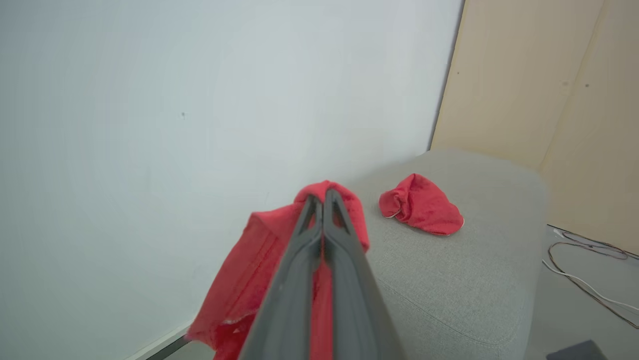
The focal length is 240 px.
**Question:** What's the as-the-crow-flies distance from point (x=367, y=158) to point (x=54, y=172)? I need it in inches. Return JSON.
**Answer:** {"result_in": 37}

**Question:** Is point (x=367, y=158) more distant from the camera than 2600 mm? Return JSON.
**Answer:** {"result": false}

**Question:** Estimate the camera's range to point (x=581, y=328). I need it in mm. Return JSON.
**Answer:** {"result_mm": 708}

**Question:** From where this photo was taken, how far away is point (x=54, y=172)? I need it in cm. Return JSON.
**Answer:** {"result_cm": 35}

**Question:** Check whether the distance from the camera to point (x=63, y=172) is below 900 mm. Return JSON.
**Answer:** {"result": true}

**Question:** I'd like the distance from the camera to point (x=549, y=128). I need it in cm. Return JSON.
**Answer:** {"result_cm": 106}

